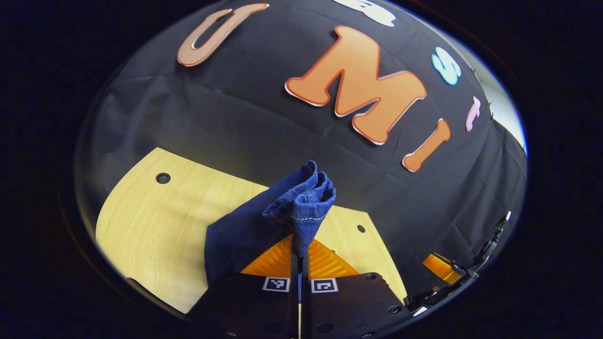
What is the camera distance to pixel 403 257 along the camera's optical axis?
0.642 meters

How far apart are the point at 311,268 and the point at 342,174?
557 mm

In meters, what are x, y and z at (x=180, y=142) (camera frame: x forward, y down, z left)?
(0.445, -0.138, 0.476)

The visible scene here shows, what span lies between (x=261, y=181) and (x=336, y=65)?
1.859ft

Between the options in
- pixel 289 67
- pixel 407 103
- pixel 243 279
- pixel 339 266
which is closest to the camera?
pixel 243 279

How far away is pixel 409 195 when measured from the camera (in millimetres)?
719

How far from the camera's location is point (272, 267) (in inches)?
3.24

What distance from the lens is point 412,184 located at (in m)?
0.707

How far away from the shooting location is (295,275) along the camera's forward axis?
0.242 feet

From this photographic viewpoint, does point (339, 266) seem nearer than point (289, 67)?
Yes

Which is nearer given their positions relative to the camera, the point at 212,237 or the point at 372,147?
the point at 212,237

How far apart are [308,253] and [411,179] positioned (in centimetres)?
84.0

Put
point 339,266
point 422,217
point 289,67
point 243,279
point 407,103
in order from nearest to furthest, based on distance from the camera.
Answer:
point 243,279 → point 339,266 → point 289,67 → point 407,103 → point 422,217

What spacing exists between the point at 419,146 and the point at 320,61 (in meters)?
0.567

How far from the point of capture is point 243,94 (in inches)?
13.96

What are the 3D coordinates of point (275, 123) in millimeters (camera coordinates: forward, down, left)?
(434, -172, 78)

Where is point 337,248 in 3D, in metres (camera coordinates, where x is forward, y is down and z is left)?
(0.533, 0.351, -0.148)

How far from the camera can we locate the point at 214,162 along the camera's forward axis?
1.766ft

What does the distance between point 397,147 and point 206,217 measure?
74.9 cm

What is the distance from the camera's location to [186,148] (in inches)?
18.54

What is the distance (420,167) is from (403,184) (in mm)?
149

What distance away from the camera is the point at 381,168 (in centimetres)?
59.8

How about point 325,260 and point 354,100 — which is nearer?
point 325,260
